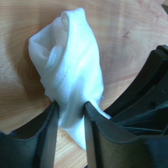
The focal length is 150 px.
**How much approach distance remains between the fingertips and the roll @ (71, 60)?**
I'd say 1.4 centimeters.

